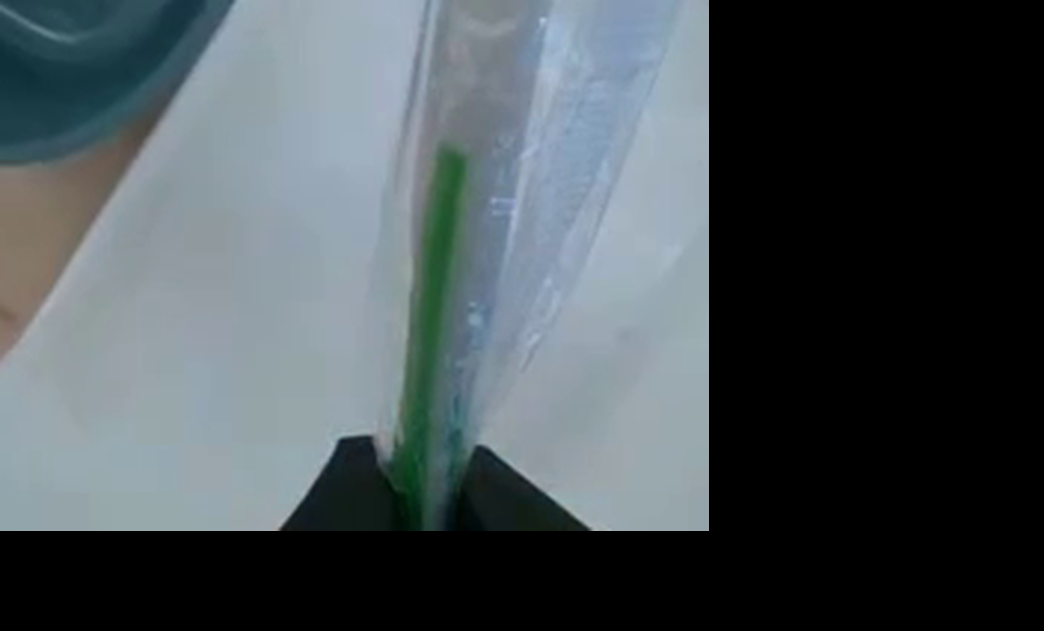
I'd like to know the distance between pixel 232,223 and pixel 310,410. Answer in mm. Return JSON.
{"estimate_mm": 53}
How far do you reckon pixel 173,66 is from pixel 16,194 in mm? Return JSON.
{"estimate_mm": 91}
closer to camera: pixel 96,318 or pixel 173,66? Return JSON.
{"estimate": "pixel 173,66"}
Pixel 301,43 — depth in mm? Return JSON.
{"estimate_mm": 236}
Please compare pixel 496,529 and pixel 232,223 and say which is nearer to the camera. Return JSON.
{"estimate": "pixel 496,529"}
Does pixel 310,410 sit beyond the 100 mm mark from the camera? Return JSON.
{"estimate": true}
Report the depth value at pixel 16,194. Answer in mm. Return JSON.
{"estimate_mm": 233}
